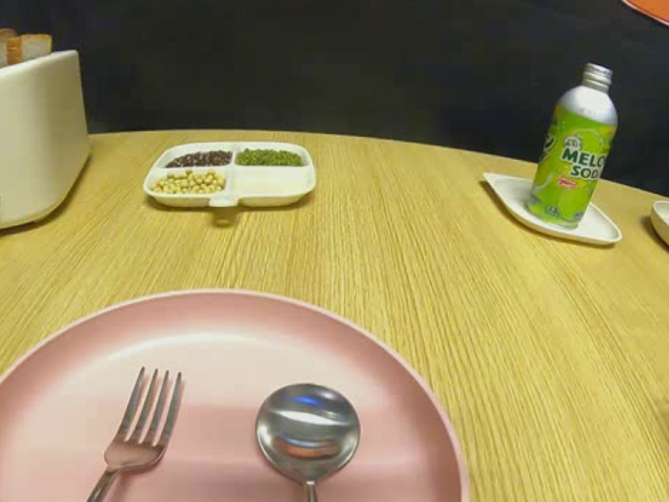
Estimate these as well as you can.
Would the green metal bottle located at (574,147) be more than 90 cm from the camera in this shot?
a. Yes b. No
b. No
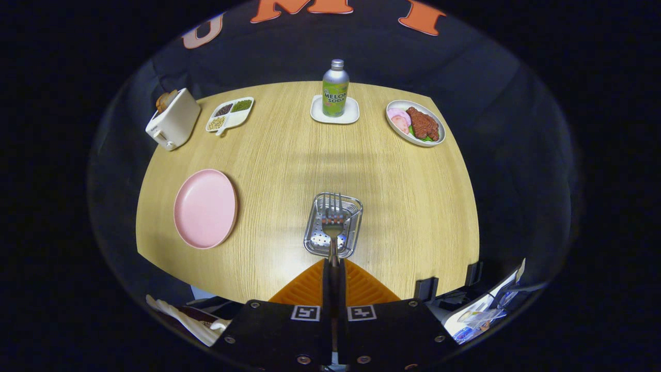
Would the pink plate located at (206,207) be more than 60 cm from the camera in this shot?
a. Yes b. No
b. No
